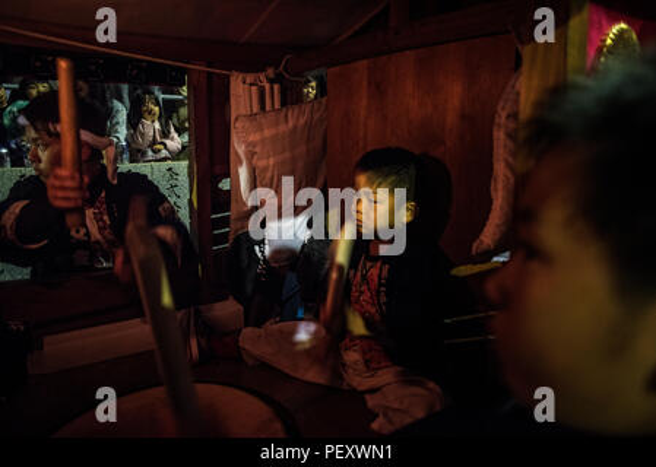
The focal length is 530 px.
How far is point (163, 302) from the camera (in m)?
0.489
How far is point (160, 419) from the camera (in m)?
0.761
